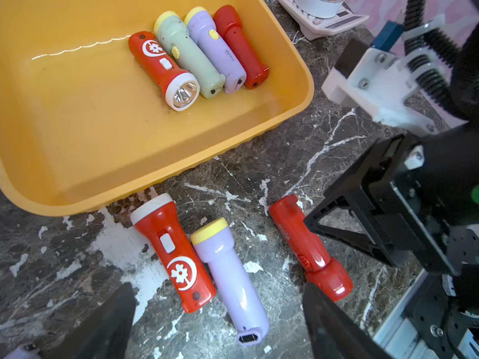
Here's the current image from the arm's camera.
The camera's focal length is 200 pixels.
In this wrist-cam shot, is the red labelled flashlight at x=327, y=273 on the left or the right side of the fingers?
right
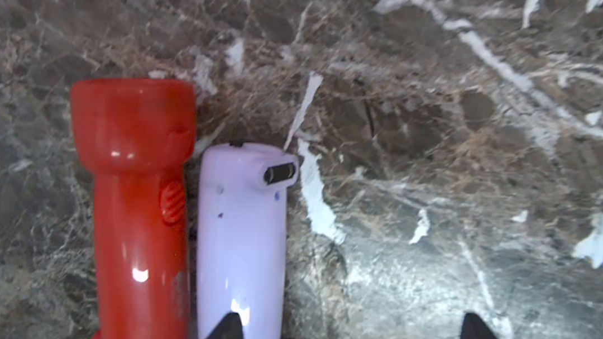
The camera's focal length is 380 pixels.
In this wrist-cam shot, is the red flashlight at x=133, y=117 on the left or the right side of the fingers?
left
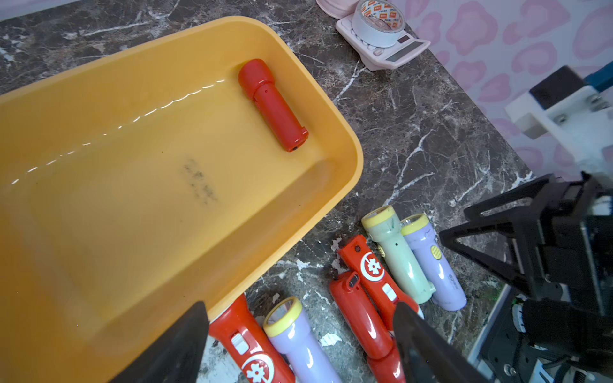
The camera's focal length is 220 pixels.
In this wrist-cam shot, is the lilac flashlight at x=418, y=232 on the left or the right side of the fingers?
right
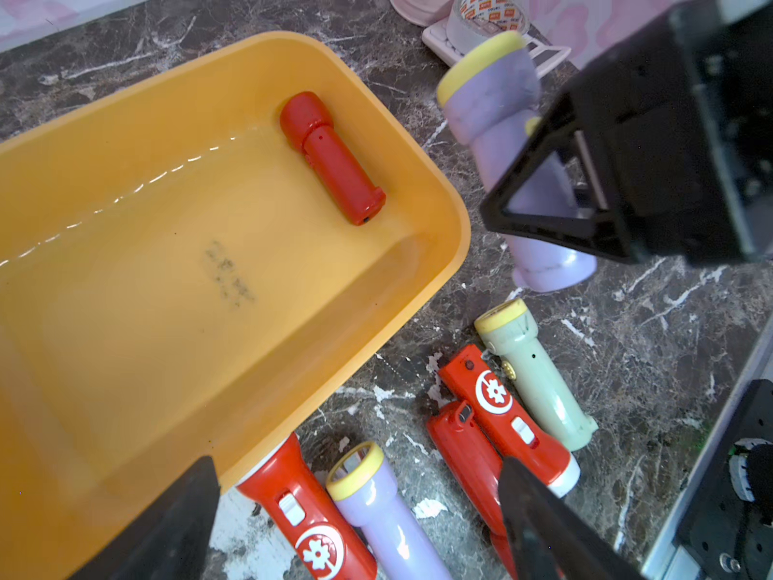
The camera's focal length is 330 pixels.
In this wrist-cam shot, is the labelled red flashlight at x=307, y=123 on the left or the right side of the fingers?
left
